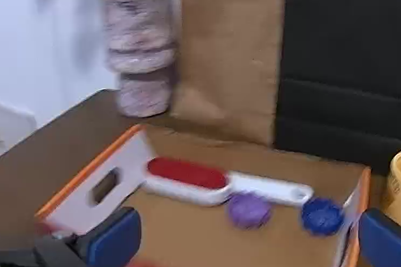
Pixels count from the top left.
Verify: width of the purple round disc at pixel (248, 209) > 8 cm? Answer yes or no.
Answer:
no
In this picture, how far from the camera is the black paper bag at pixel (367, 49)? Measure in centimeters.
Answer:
The black paper bag at pixel (367, 49) sits about 52.3 cm away.
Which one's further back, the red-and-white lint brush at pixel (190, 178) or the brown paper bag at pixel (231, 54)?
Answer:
The brown paper bag lies farther out.
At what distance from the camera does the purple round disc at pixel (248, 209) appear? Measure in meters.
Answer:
It's 0.487 m away.
